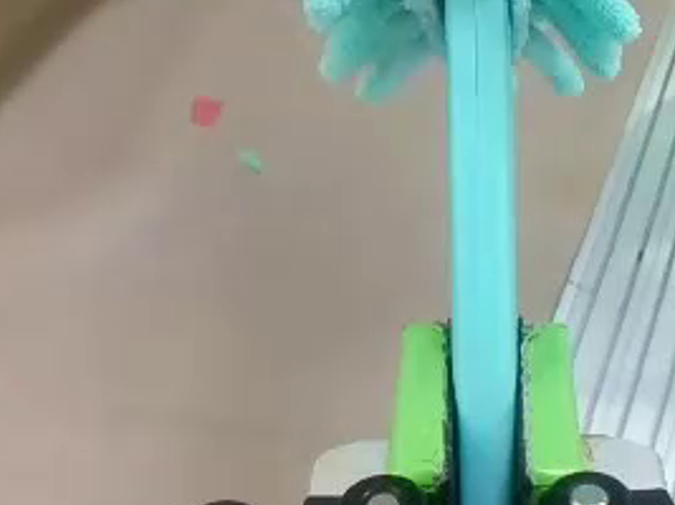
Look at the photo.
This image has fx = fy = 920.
* **viewer distance to the surface at (145, 271):** 58.8cm.
* **the surface at (99, 266) depth estimate:** 58.5cm.
* **measured distance the surface at (178, 26) to the surface at (99, 266):** 21.7cm.
* **measured distance the surface at (41, 122) to the surface at (145, 271):** 14.2cm.
* **camera-to-surface at (208, 188) distance:** 62.7cm.
* **the surface at (375, 114) range from camera:** 68.0cm.
